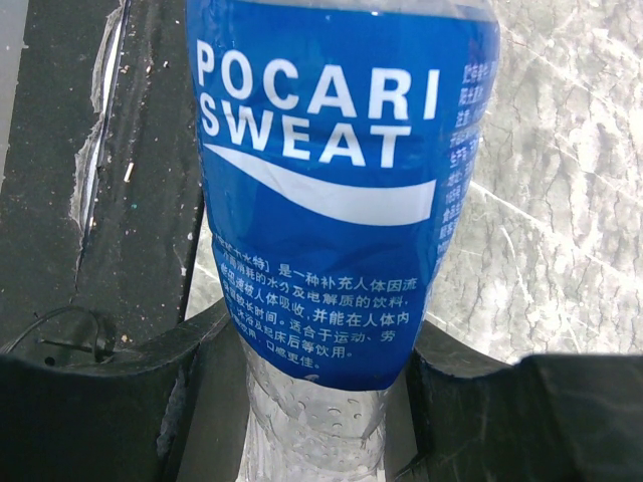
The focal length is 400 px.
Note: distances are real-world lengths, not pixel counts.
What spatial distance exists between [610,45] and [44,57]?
317 millimetres

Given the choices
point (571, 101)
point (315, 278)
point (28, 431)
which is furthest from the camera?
point (571, 101)

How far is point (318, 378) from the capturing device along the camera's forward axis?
7.5 cm

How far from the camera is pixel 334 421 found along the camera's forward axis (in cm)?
8.3

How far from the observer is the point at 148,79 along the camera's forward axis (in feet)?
0.73

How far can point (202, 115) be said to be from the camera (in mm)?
61

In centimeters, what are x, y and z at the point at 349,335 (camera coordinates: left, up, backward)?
(-0.4, -1.7, -6.8)

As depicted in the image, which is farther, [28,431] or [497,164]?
[497,164]

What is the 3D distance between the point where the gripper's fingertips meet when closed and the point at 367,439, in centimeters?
6.8

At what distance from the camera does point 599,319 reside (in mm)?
222

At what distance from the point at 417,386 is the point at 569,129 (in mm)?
209

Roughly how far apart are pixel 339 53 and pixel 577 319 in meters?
0.23

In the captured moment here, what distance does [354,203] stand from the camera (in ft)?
0.18

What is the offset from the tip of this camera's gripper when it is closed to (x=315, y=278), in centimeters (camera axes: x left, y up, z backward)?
(-0.3, 1.2, 8.6)

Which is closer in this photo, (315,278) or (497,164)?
(315,278)

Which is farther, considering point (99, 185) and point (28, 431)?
point (99, 185)

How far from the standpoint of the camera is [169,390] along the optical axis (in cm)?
6.5

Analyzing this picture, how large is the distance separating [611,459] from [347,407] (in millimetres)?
56

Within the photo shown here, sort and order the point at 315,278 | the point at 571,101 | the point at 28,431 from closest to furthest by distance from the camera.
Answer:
the point at 28,431 → the point at 315,278 → the point at 571,101

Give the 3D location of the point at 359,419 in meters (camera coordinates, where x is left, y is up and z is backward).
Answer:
(-0.006, -0.038, -0.083)

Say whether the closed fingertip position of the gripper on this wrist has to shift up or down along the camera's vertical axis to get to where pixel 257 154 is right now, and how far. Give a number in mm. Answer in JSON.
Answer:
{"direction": "up", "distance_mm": 31}

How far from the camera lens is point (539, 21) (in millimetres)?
217

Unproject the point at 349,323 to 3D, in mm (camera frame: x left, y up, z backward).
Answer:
(-3, -14, -67)

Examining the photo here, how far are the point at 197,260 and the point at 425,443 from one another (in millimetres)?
188

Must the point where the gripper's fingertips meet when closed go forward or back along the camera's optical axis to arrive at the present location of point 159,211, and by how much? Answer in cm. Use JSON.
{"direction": "forward", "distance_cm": 7.7}

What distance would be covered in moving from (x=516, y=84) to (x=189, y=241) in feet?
0.67

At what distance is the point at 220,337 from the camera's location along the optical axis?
93mm
